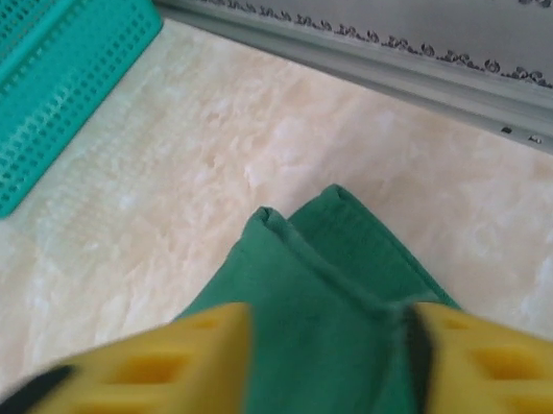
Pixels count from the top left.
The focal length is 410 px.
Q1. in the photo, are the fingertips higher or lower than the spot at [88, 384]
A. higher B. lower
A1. A

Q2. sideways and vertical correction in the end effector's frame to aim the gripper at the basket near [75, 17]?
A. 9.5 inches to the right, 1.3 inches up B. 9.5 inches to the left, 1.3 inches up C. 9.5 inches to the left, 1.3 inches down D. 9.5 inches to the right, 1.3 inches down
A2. B

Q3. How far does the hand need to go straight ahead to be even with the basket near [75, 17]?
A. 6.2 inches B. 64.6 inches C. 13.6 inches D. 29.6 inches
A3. C

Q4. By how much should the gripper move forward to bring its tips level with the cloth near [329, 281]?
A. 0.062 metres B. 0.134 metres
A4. B

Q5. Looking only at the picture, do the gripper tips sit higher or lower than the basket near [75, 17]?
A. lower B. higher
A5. A

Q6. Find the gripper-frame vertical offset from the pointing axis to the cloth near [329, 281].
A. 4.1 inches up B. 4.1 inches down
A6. B

